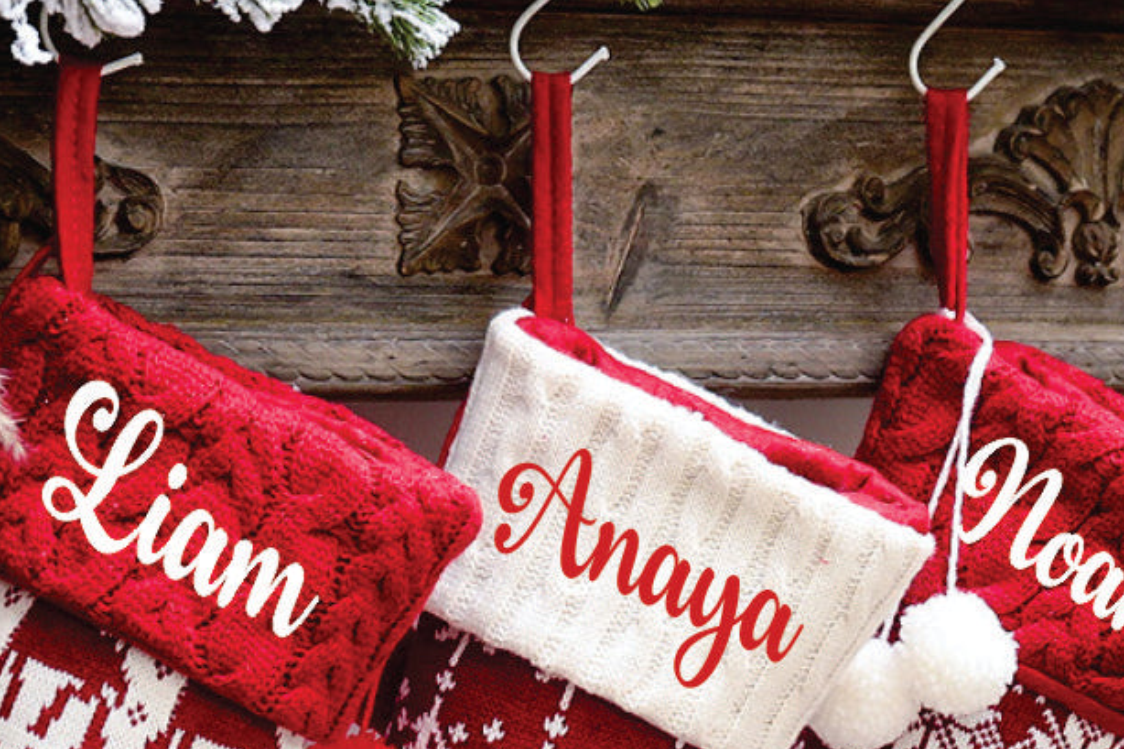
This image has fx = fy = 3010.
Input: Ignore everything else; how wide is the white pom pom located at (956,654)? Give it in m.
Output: Just about 0.050 m.
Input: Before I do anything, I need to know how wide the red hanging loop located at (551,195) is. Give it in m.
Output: Around 0.014 m across.
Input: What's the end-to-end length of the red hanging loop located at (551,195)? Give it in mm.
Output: Probably 91 mm.
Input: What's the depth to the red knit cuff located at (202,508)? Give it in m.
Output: I'd say 1.055 m.
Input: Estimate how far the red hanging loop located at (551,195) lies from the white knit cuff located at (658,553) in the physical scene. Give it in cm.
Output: They're about 14.0 cm apart.
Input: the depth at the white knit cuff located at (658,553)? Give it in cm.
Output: Estimated at 111.3 cm.
